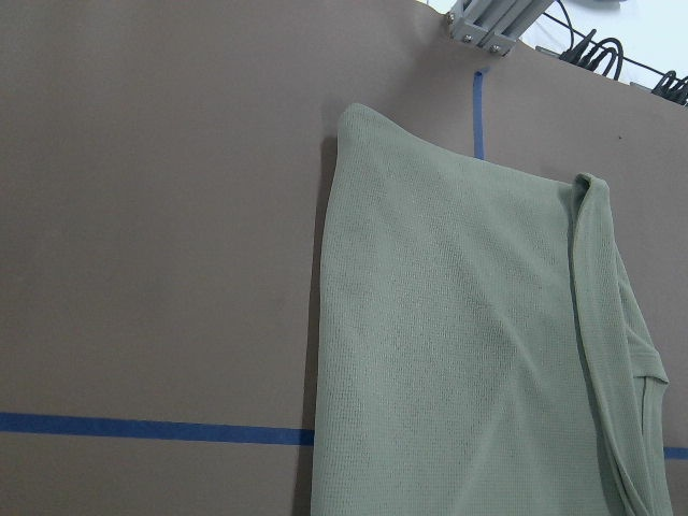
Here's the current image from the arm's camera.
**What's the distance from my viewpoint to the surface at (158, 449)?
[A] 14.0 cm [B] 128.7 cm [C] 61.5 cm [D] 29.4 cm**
[D]

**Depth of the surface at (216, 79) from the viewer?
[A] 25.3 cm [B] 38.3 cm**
[B]

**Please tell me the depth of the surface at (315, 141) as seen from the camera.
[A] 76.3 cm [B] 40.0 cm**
[B]

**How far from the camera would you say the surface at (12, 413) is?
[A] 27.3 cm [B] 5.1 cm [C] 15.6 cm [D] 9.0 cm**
[A]

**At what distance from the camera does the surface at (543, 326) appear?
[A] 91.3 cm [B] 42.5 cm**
[B]

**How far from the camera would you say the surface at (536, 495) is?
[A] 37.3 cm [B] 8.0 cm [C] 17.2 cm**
[A]

